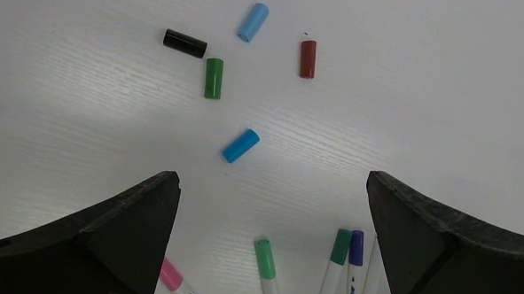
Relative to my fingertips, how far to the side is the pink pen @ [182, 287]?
Left 0.074 m.
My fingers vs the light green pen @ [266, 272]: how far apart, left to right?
Left 0.011 m.
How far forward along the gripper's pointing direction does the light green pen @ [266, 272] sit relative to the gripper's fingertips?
0.014 m.
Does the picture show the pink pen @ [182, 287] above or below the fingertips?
Below.
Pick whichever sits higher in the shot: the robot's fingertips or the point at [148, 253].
The robot's fingertips.
